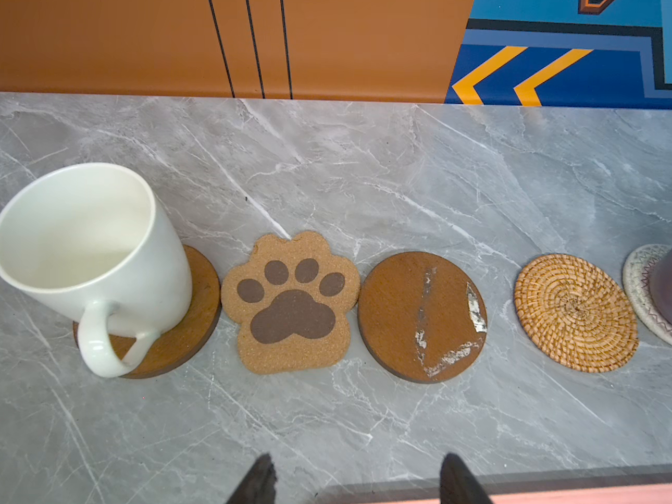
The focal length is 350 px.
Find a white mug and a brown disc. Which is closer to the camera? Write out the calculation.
White mug: at (84, 243), depth: about 23.9 cm
Brown disc: at (421, 308), depth: about 29.6 cm
Comparison: 23.9 < 29.6
Closer to the camera: white mug
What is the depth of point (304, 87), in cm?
44.5
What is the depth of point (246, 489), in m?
0.080
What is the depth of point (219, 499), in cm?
23.5
